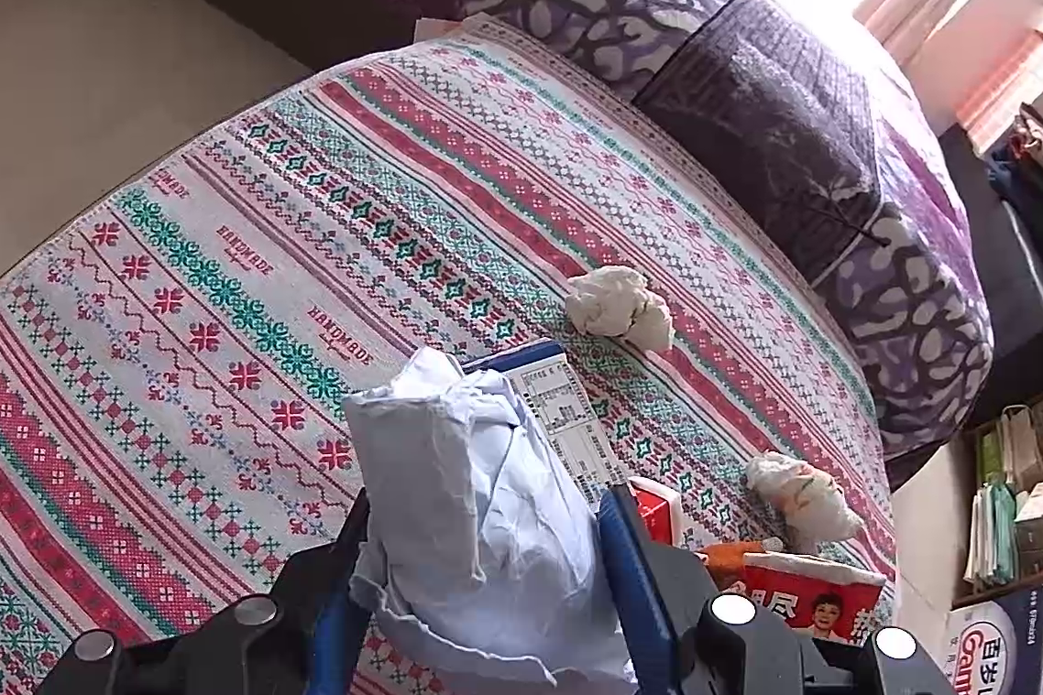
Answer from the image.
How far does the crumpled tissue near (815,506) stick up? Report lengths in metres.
roughly 0.043 meters
